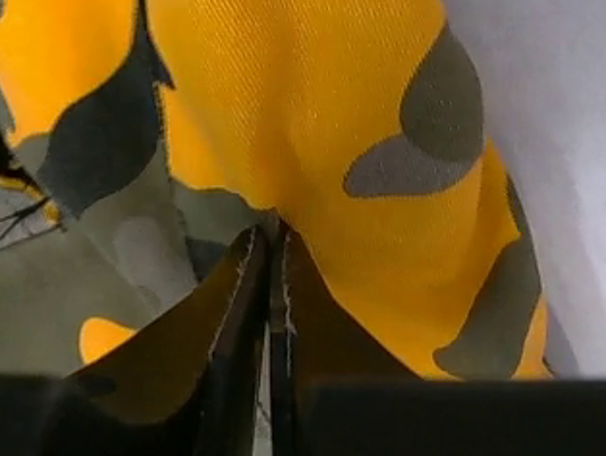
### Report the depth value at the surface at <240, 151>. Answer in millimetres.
138 millimetres from the camera.

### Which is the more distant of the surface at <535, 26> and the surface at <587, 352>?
I'd go with the surface at <587, 352>.

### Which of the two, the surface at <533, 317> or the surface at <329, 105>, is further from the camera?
It would be the surface at <533, 317>.

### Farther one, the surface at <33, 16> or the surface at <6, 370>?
It's the surface at <6, 370>.

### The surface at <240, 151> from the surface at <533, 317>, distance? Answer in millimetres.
Around 75 millimetres.

